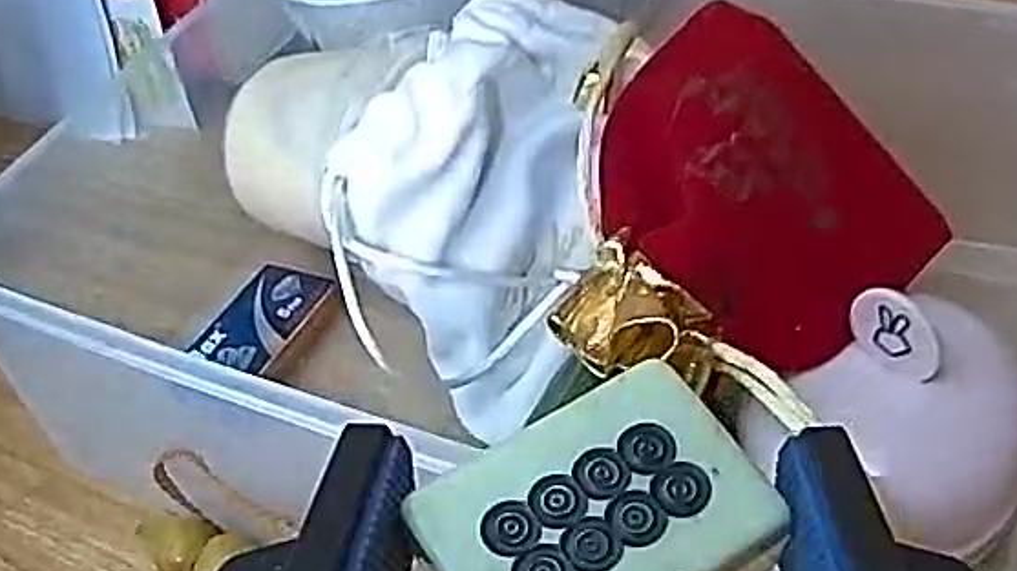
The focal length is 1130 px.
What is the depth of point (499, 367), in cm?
25.0
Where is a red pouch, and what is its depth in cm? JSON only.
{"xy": [740, 170], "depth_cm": 21.6}
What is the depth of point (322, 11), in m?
0.346
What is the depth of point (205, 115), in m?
0.313
